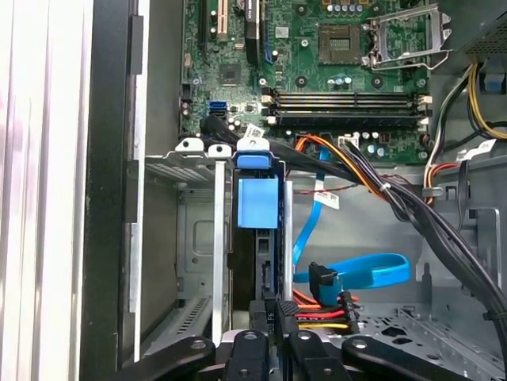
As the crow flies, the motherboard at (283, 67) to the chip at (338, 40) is six centimetres.
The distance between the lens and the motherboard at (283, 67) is thirty-one centimetres.
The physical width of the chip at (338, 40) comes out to four centimetres.
